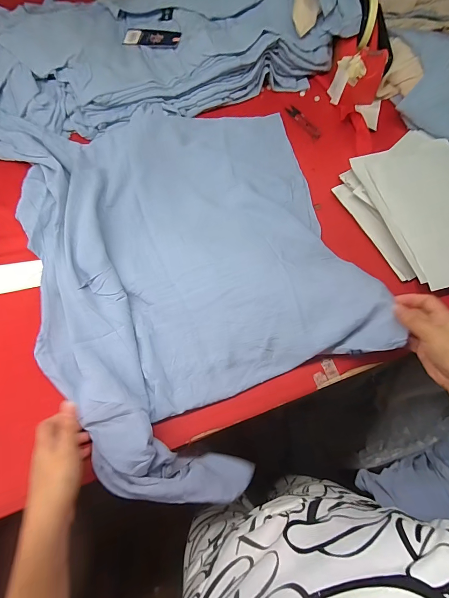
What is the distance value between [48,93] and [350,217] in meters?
0.617

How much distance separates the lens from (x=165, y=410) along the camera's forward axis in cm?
42.1

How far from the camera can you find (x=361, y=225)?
52.2 cm

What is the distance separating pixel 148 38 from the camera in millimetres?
619

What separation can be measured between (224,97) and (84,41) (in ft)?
0.958

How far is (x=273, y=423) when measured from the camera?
3.637 ft

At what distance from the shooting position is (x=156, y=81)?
0.589m

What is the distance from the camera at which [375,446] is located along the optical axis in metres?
0.714

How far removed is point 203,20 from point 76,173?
40.5 centimetres

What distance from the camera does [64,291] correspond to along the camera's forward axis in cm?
47.3

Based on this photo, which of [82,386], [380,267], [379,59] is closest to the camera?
[82,386]

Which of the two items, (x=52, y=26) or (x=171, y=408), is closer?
(x=171, y=408)

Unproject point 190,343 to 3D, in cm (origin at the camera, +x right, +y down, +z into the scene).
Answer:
(-5.0, 6.7, 44.8)

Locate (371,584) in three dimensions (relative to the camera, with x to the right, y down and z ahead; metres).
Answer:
(0.092, 0.177, 0.187)

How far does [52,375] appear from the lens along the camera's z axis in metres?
0.432

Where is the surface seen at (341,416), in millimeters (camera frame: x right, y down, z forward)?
(311, 314, 800)

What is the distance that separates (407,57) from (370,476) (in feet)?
2.720

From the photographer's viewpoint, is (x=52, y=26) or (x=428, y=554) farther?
(x=52, y=26)

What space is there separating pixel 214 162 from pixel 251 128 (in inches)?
4.84

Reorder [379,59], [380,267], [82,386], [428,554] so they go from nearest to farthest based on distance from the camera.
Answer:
[428,554], [82,386], [380,267], [379,59]

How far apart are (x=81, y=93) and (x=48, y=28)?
0.529 feet

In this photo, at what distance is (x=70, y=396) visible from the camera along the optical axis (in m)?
0.418

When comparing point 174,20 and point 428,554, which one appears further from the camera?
point 174,20
